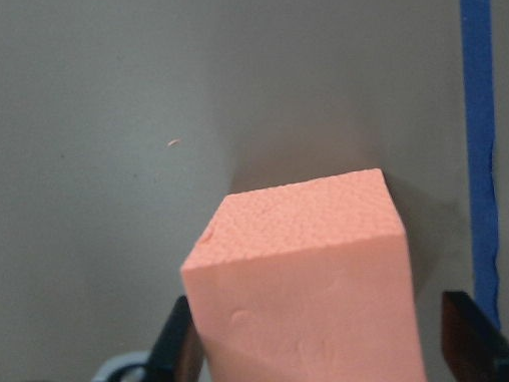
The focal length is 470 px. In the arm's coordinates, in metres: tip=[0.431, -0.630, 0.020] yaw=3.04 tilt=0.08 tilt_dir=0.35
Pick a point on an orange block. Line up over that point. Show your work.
Orange block: pixel (309, 293)
Spot straight below the gripper: (320, 310)
Error right in the image ~ -0.002 m
Error up in the image ~ 0.025 m
Image right, in the arm's axes = (cos(yaw), sin(yaw)) = (cos(3.04), sin(3.04)) = (-0.995, 0.101)
Image up, in the arm's axes = (-sin(yaw), cos(yaw)) = (-0.101, -0.995)
Move = error right * image right + error up * image up = -0.002 * (-0.995, 0.101) + 0.025 * (-0.101, -0.995) = (-0.001, -0.025) m
Goal = tip + move = (0.431, -0.630) + (-0.001, -0.025) = (0.430, -0.655) m
Distance to move = sqrt((-0.001)**2 + (-0.025)**2) = 0.025 m
Lined up before moving (within 0.02 m)? 0.025 >= 0.02, so no
